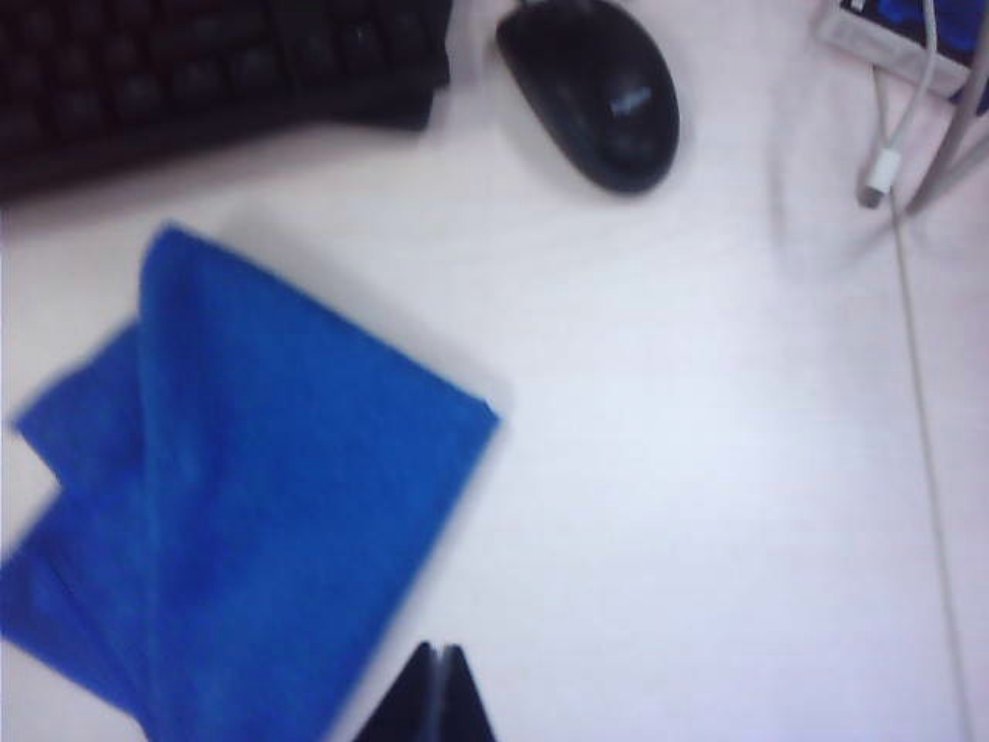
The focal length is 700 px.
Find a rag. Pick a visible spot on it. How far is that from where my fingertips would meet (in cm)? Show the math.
Where the fingertips would meet: at (439, 654), depth ~ 9.5 cm
Rag: at (232, 493), depth ~ 27.3 cm
Ahead = object depth - fingertip depth = 27.3 - 9.5 = 17.8 cm
Right of the fingertips ~ -9.7 cm
Down from the fingertips ~ 0.9 cm
Distance = sqrt(ahead**2 + right**2 + down**2) = sqrt(17.8**2 + (-9.7)**2 + 0.9**2) = 20.3 cm
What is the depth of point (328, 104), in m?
0.308
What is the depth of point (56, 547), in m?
0.273
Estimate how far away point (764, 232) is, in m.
0.340
